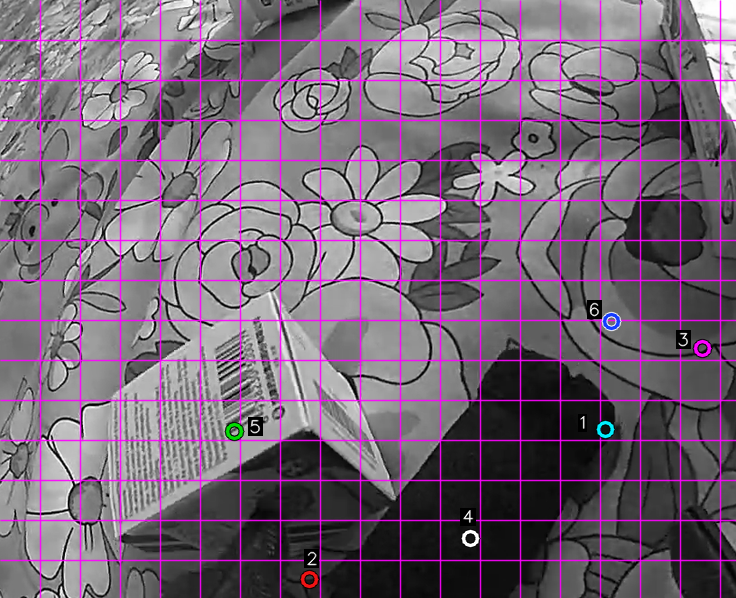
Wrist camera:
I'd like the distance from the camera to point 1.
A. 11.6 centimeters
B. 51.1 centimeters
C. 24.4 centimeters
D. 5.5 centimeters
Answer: A.
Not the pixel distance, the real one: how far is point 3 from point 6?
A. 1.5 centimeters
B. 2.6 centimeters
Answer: B.
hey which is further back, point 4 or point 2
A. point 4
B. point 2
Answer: B.
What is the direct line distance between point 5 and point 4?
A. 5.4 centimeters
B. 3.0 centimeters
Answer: A.
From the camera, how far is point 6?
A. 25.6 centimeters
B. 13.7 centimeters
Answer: B.
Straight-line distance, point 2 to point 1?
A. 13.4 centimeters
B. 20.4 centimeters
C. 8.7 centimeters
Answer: C.
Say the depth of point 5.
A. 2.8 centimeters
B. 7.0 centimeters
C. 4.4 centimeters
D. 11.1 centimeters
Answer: D.
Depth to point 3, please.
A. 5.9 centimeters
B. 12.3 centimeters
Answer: B.
